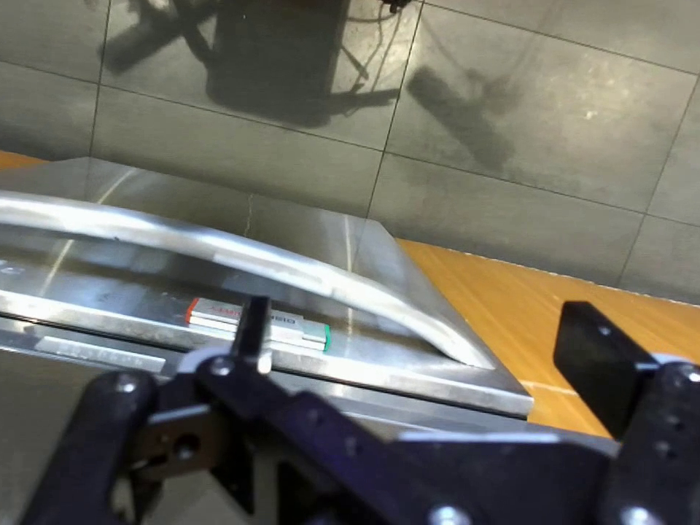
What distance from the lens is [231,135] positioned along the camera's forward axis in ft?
3.681

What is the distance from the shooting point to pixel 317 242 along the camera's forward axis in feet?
2.447

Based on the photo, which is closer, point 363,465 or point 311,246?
point 363,465

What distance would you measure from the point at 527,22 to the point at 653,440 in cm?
121.9

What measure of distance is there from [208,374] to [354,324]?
0.338 meters

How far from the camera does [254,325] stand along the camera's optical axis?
134 millimetres

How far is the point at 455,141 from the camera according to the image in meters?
1.189

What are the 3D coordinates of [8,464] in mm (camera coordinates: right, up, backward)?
(-215, -127, -324)

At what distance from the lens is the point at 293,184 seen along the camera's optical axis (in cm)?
116.6

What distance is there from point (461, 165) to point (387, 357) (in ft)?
2.891

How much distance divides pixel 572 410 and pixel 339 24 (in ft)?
2.904

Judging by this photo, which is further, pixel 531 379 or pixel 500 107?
pixel 500 107

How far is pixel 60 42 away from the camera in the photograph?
1.033 m

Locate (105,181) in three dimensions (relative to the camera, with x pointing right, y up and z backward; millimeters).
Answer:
(-387, 129, -824)

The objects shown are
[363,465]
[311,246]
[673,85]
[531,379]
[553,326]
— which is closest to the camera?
[363,465]

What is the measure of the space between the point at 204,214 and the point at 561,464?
28.19 inches

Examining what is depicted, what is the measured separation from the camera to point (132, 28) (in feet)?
3.412

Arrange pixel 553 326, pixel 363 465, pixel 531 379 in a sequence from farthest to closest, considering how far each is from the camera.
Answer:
pixel 553 326 > pixel 531 379 > pixel 363 465

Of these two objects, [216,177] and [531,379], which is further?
[216,177]

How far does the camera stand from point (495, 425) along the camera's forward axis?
0.375 m

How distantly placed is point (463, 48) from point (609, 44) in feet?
1.042

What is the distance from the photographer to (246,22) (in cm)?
106.4

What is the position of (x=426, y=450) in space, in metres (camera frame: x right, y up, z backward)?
(0.013, -0.032, -0.091)
